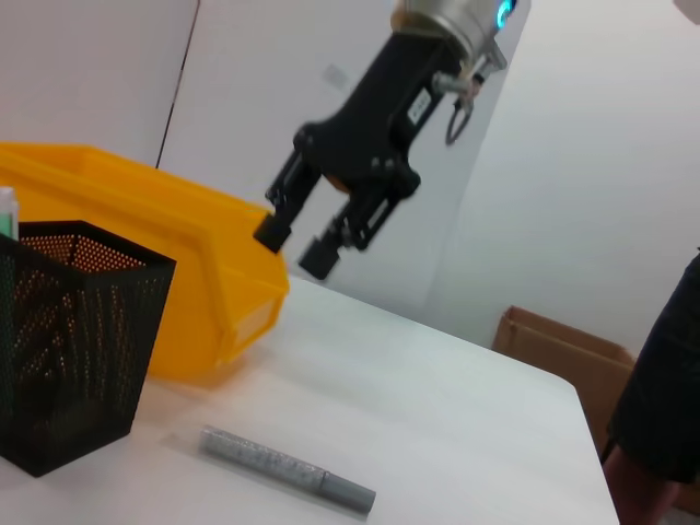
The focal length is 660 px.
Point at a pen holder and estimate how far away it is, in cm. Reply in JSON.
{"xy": [83, 292], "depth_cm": 31.0}
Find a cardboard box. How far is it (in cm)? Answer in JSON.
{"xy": [596, 365], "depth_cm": 243.0}
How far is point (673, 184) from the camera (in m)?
2.60
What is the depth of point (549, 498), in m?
0.48
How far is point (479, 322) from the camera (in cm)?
284.0
